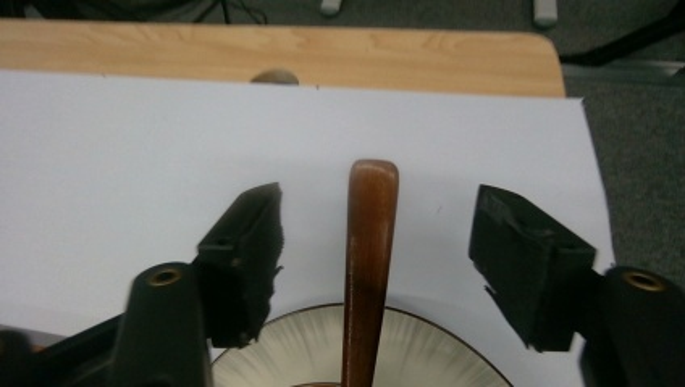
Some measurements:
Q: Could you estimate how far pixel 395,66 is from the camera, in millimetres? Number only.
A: 322
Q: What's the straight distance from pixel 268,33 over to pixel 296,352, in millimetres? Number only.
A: 311
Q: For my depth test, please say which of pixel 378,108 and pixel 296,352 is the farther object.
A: pixel 378,108
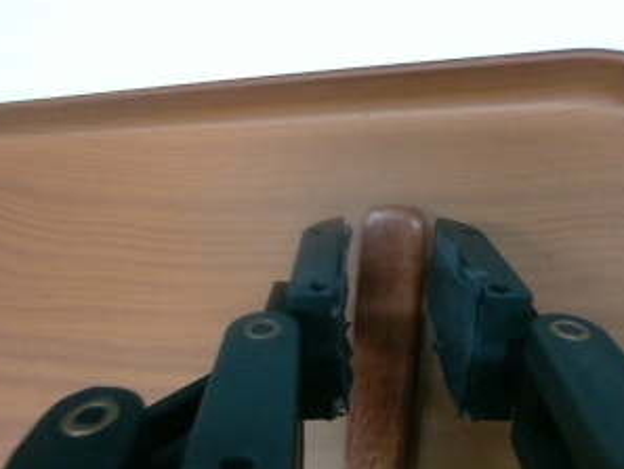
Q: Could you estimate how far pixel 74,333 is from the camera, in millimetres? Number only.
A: 145
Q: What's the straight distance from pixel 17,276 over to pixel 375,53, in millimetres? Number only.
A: 141
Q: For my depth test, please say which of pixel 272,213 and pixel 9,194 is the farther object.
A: pixel 9,194
